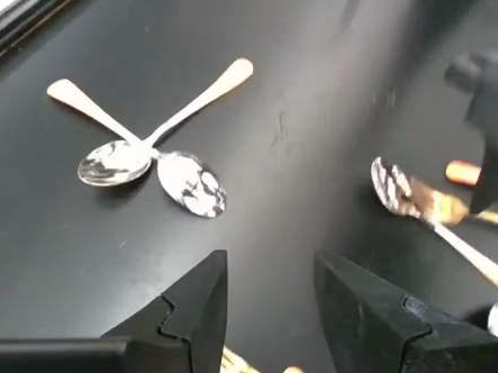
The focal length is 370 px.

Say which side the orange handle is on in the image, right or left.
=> right
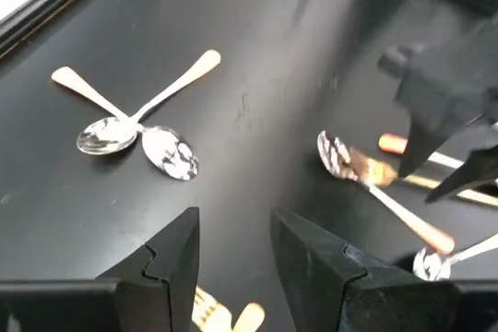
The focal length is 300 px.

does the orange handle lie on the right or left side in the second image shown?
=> right
